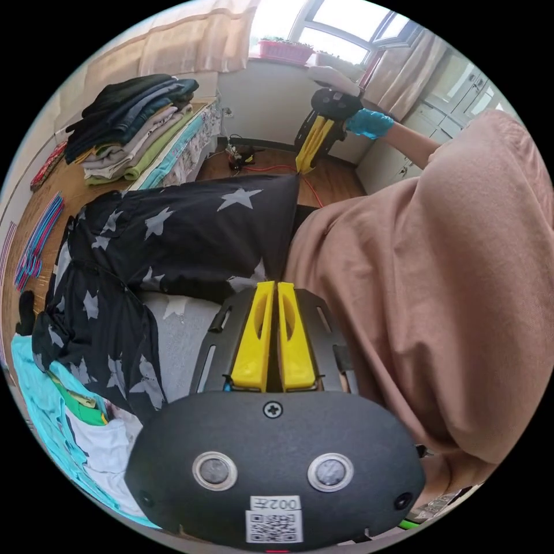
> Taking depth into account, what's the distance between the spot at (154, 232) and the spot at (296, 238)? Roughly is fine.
around 11 inches
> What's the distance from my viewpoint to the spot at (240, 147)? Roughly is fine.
around 50 inches
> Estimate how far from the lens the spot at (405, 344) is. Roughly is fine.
around 4 inches
